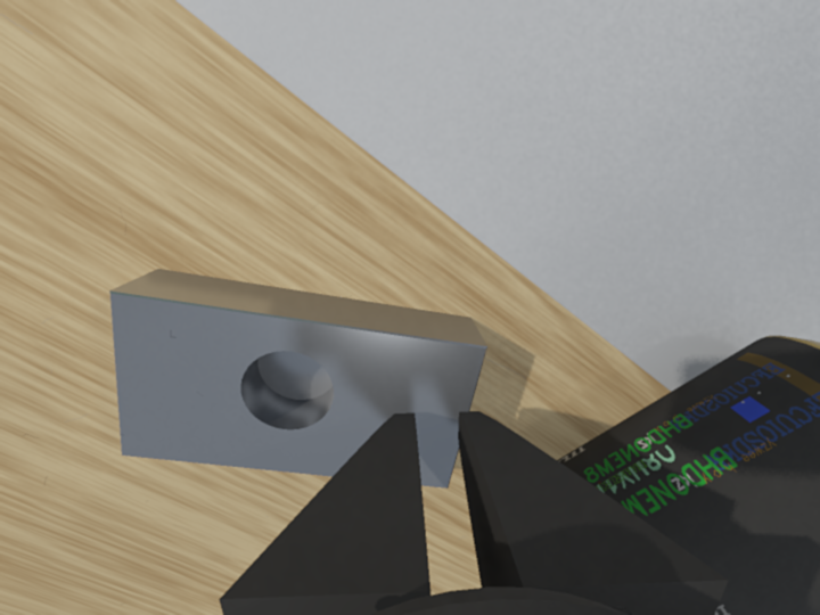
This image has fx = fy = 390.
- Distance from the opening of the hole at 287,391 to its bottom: 1.6 cm
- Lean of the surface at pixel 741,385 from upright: 5°
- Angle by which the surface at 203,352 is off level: 0°
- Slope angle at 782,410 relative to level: 72°
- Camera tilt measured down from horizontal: 70°
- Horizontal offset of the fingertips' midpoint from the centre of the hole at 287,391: 4.5 cm
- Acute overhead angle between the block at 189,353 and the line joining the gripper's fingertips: 11°
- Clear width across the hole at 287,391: 2.7 cm
